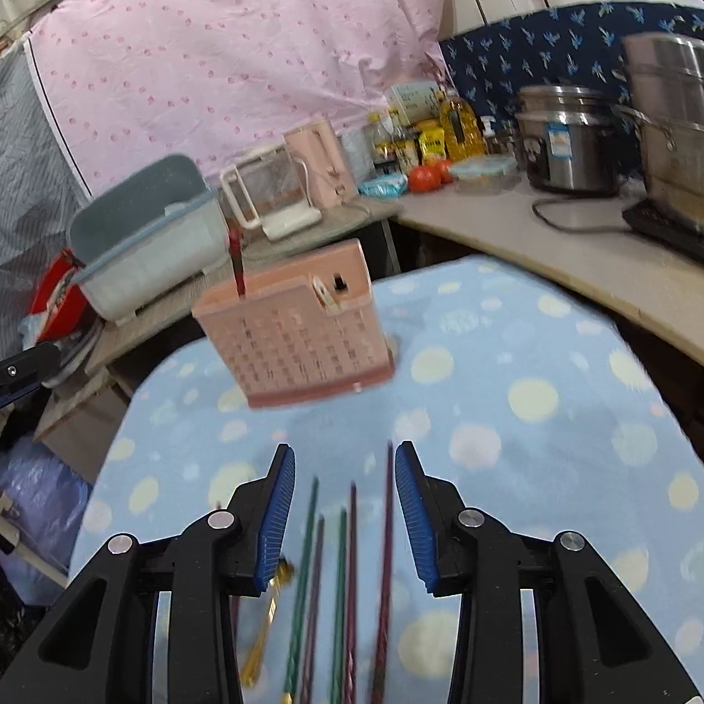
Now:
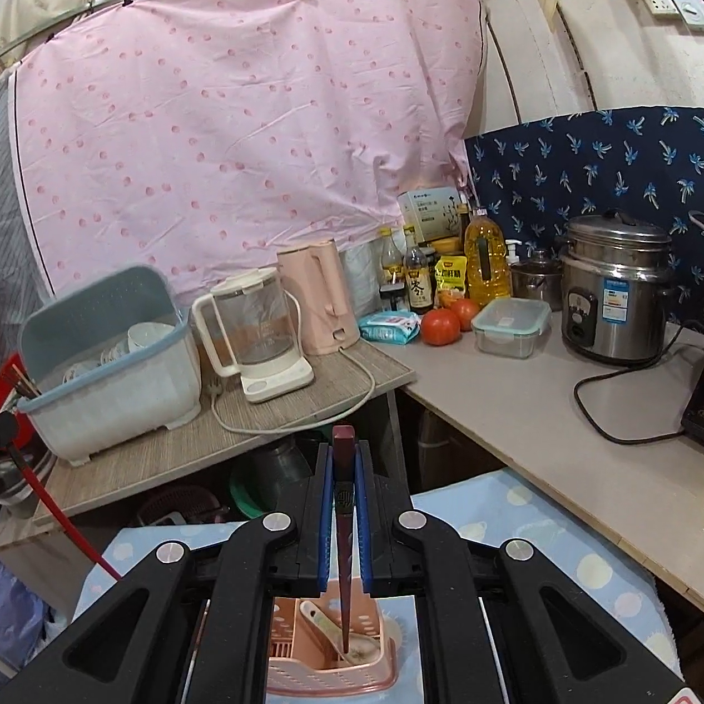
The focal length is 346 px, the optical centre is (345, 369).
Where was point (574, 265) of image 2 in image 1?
[525, 118]
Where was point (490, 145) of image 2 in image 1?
[461, 45]
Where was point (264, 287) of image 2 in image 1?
[277, 154]
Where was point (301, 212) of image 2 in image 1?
[300, 107]
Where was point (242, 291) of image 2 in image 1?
[260, 157]
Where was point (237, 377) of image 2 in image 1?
[260, 228]
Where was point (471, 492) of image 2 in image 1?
[450, 269]
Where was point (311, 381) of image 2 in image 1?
[320, 219]
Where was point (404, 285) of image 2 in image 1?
[394, 157]
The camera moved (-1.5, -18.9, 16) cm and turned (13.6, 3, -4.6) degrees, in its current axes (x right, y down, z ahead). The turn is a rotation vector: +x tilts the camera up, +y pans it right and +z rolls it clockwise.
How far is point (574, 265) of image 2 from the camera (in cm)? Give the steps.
Match in image 1: (525, 118)
Lens distortion: too large to triangulate
Depth ~ 50.8 cm
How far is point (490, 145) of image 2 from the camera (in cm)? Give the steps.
Match in image 1: (461, 45)
Lens distortion: too large to triangulate
Depth ~ 83.5 cm
